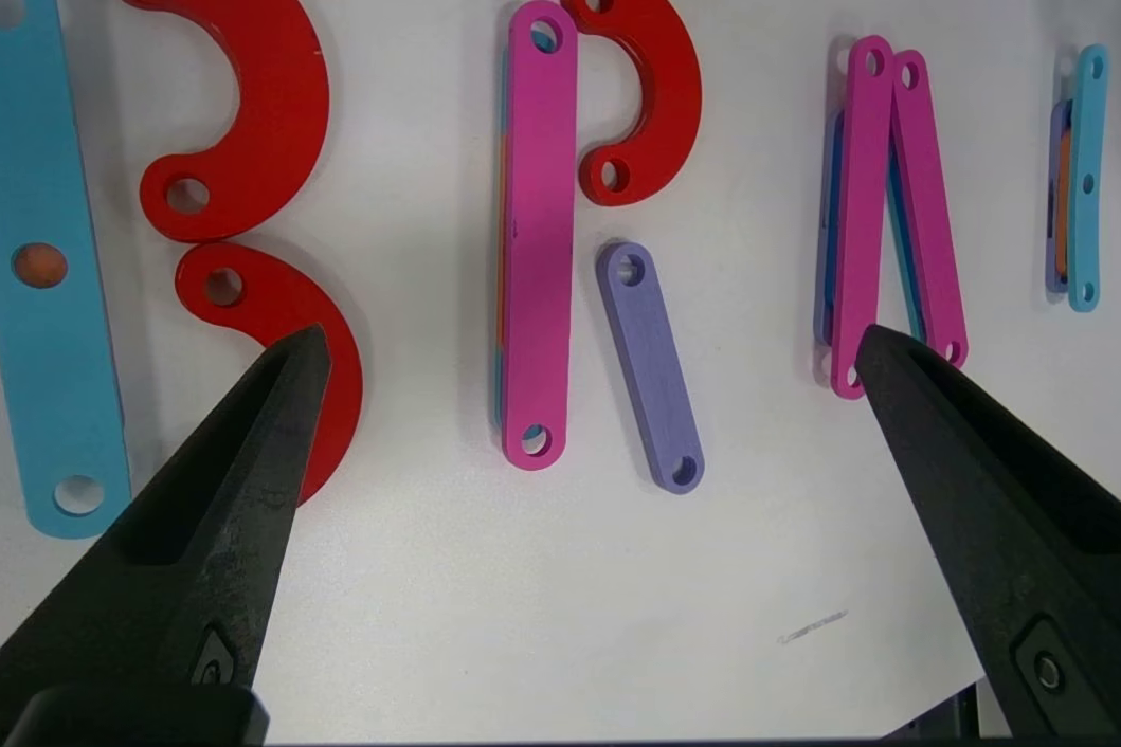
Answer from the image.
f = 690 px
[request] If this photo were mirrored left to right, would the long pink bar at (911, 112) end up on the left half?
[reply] yes
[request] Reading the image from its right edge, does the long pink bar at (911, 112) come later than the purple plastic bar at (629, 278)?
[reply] no
